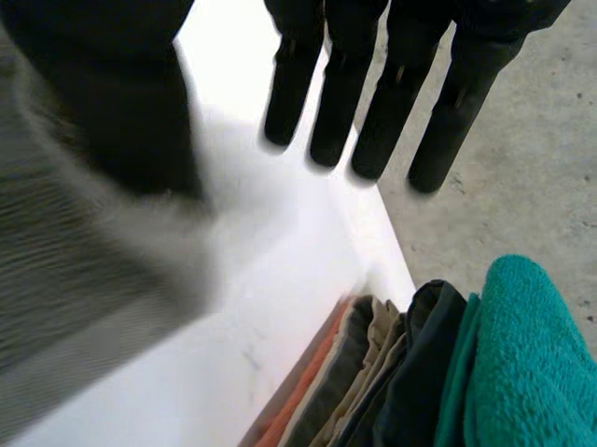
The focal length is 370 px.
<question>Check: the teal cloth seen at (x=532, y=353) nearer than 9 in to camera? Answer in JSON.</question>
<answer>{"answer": true}</answer>
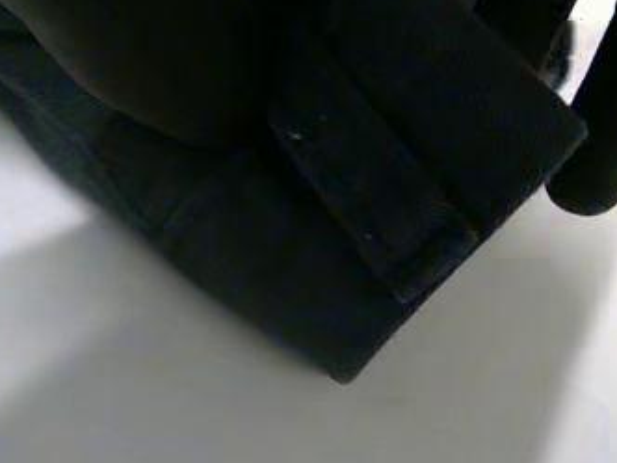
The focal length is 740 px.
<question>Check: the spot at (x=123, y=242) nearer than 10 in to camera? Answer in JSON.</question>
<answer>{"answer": true}</answer>
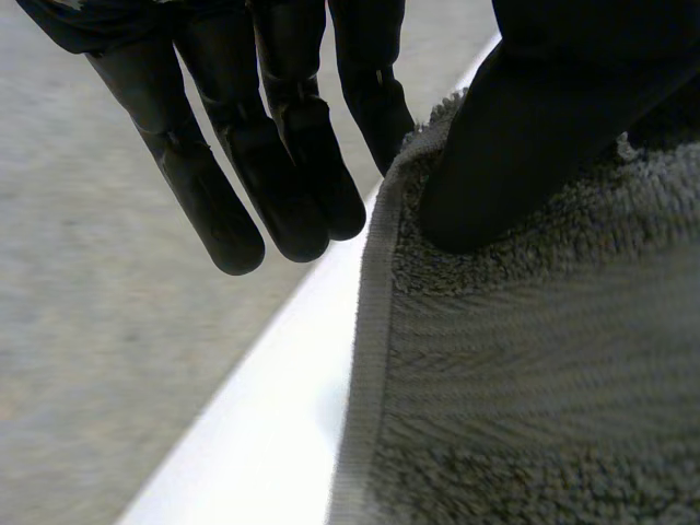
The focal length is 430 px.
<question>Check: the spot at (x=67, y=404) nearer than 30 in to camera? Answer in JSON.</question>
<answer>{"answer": true}</answer>
